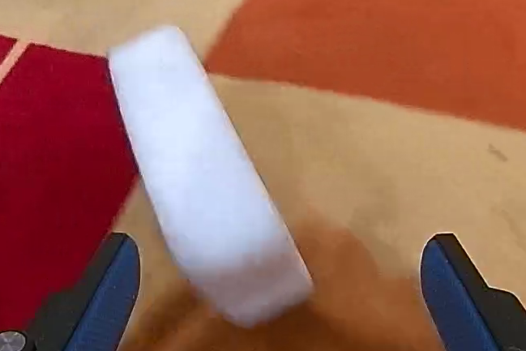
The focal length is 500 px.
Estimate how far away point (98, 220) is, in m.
0.194
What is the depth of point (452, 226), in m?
0.160
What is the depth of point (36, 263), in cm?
18.9
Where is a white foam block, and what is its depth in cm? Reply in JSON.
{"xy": [225, 233], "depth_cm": 11.9}
